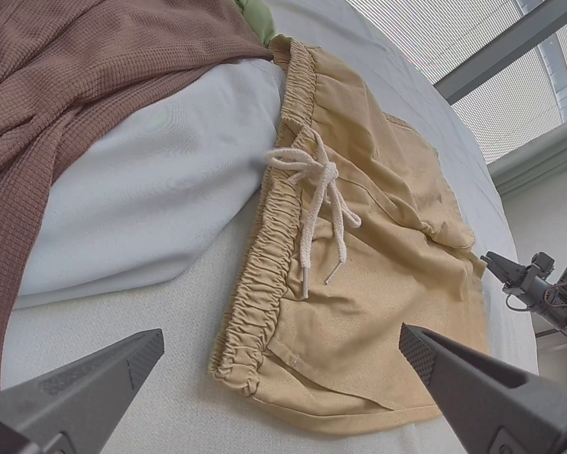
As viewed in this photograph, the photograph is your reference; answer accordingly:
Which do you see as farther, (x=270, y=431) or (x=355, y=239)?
(x=355, y=239)

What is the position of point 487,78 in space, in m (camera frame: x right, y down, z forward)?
(1.109, -0.765, 0.995)

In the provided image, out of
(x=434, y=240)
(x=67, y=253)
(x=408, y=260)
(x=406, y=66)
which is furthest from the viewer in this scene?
(x=406, y=66)

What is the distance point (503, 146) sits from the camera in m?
1.354

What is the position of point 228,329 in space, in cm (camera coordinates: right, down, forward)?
(-3.0, 5.6, 13.2)

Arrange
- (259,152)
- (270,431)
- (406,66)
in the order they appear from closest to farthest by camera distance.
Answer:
(270,431) → (259,152) → (406,66)

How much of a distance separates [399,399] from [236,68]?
0.331 metres

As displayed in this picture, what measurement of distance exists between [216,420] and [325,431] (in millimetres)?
82

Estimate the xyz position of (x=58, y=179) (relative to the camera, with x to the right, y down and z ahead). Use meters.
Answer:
(-0.101, -0.019, 0.087)

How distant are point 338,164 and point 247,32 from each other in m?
0.162

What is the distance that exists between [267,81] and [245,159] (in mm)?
85

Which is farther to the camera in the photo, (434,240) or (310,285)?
(434,240)

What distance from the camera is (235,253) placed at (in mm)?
167

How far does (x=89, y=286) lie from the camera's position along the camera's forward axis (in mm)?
101

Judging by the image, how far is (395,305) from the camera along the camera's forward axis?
23.6cm

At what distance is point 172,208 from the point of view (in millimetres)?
131

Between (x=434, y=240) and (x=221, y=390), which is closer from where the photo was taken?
(x=221, y=390)

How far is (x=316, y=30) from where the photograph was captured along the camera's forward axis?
38.6 centimetres

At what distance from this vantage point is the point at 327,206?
207 millimetres

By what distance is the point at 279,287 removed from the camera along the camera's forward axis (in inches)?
6.23

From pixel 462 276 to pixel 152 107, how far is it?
1.348 feet

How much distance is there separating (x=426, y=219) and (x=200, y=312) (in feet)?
0.929

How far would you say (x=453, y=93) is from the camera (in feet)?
3.653
